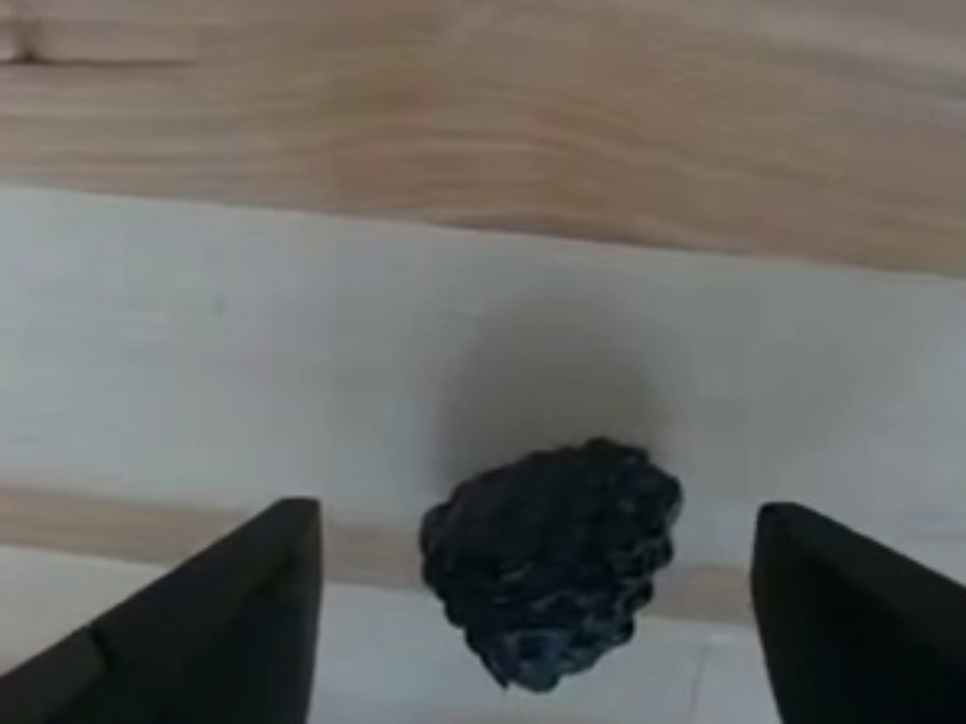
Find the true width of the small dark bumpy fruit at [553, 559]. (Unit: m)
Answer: Around 0.028 metres, I'd say.
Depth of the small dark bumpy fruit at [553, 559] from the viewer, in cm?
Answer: Approximately 10.2 centimetres.
